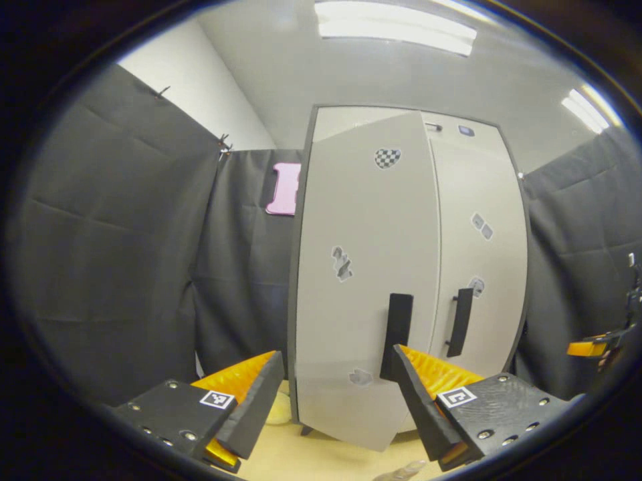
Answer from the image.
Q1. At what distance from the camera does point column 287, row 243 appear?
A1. Approximately 95 cm

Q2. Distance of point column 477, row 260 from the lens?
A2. Approximately 28 cm

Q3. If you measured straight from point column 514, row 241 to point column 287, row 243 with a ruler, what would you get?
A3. Approximately 84 cm

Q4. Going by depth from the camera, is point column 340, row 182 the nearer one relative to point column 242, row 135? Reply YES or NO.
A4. YES

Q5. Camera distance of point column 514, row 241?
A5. Approximately 28 cm

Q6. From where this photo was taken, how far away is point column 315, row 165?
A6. Approximately 42 cm

